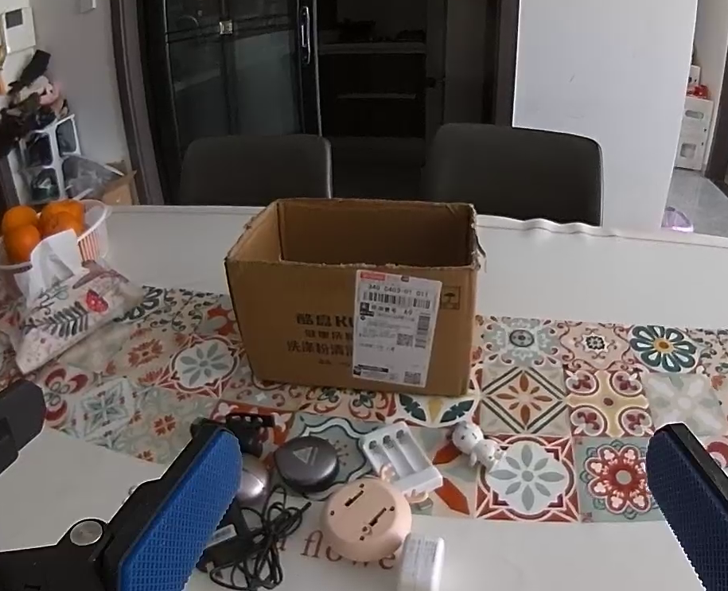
Operator: Is point (452, 337) at less than 4 ft from the camera?
Robot: yes
Operator: How much distance separates the camera from point (689, 125)? In feet, please. Digits only.
Robot: 9.8
Operator: What's the range from the camera to point (542, 57)? In feet, please. Digits only.
Robot: 4.5
Operator: Tell me how far it is between point (100, 152) and point (452, 337). In feet, please. Digits only.
Robot: 7.0
Operator: If you stretched a string from point (173, 170) straight to point (689, 125), how long would it be? In feet, please. Digits only.
Robot: 11.6
Operator: Of point (71, 280) and point (100, 152), which has the smaller depth?
Robot: point (71, 280)
Operator: Say whether point (53, 286) sits closer to the lens than point (173, 170) does.
Robot: yes
